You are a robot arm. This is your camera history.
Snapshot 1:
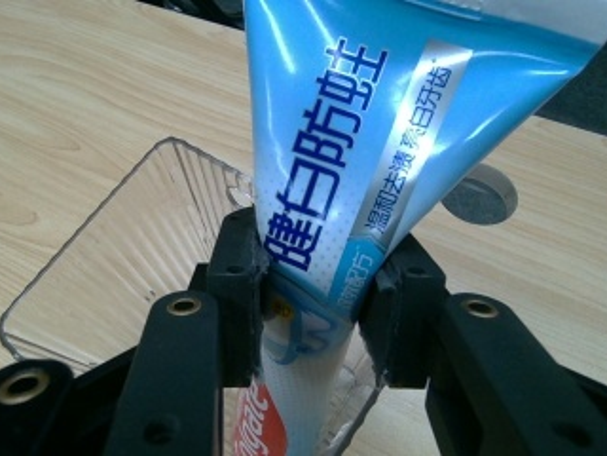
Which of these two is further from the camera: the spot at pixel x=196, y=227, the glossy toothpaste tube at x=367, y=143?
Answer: spot at pixel x=196, y=227
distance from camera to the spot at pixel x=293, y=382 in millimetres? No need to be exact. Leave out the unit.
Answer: 91
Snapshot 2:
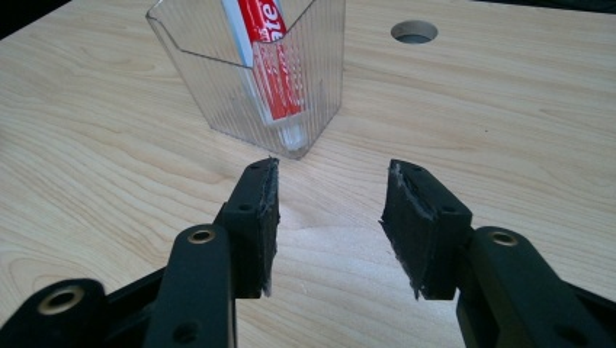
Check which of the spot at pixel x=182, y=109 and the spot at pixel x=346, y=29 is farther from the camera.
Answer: spot at pixel x=346, y=29
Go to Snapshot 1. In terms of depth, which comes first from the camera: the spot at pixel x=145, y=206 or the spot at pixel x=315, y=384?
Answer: spot at pixel x=315, y=384
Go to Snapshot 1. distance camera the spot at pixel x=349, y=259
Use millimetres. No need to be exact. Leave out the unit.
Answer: 83
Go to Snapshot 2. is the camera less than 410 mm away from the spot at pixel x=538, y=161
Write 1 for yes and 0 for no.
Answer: 1
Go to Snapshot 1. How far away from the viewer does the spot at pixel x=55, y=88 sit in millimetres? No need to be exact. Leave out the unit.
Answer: 337
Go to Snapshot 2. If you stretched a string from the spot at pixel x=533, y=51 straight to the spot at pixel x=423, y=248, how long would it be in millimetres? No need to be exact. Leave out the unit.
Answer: 322
